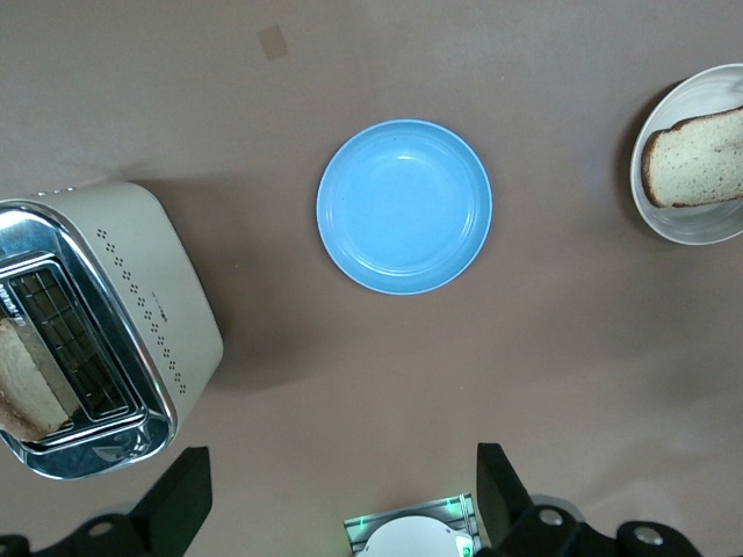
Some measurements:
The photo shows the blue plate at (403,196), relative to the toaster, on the right.
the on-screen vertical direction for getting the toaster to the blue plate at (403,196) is up
